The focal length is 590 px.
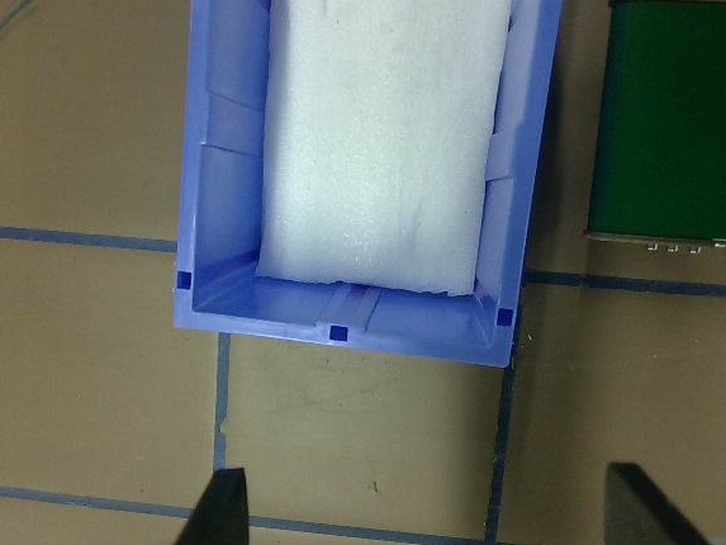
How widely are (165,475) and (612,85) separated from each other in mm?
476

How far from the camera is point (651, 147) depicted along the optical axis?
14.92 inches

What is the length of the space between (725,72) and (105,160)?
1.506 ft

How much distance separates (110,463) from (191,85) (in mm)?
359

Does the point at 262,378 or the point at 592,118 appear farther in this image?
the point at 262,378

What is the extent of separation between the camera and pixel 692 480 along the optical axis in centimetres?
48.4

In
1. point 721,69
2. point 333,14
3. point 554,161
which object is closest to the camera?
point 721,69

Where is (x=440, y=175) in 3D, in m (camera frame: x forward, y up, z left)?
(0.433, 0.072, -0.057)

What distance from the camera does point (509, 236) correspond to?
332mm

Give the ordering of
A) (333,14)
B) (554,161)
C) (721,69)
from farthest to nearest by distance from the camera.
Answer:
(554,161), (333,14), (721,69)

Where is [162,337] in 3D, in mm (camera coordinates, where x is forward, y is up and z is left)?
(505, -56, 170)

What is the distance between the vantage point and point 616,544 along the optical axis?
138 millimetres

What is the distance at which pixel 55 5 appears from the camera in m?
0.47

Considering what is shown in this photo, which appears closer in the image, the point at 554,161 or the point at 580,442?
the point at 554,161

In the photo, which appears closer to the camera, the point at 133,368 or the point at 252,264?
the point at 252,264

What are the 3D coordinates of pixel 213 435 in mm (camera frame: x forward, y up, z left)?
(514, -142, 130)

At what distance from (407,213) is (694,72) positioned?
210 millimetres

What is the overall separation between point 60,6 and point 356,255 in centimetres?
30.9

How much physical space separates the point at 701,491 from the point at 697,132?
0.991ft

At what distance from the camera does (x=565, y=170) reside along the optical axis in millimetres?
456

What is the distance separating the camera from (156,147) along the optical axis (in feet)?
1.58

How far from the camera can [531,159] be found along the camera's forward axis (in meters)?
0.32

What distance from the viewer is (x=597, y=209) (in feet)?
1.29
